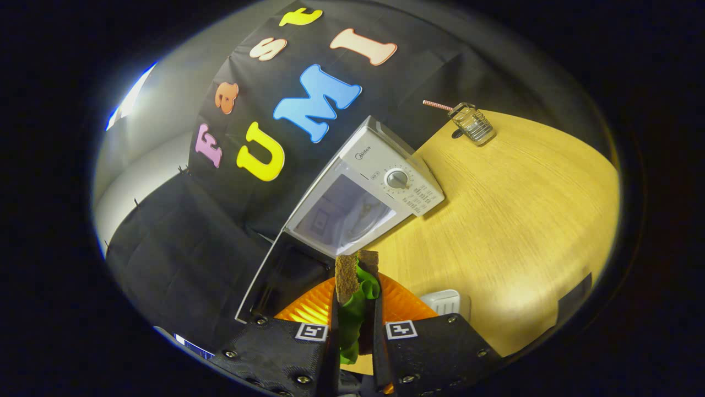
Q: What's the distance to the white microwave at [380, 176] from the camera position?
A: It's about 331 mm away.
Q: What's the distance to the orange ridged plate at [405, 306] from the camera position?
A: It's about 87 mm away.
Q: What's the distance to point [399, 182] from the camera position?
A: It's about 333 mm away.
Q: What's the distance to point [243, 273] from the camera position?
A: It's about 909 mm away.
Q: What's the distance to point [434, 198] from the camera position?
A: It's about 355 mm away.
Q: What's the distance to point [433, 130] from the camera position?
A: It's about 611 mm away.
